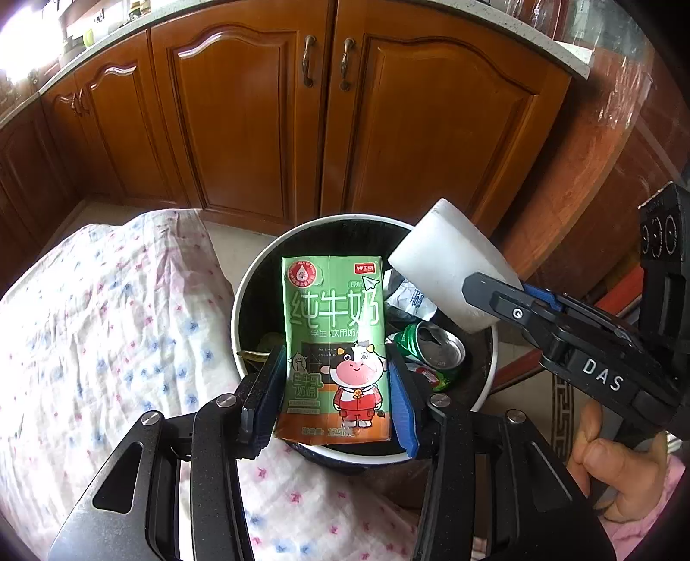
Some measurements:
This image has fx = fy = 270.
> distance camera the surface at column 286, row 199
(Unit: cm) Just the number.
66.2
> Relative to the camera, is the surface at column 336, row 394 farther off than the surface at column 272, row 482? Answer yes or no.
no
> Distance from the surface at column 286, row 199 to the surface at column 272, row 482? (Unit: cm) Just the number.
63.8
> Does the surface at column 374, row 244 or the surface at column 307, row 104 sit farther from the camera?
surface at column 307, row 104
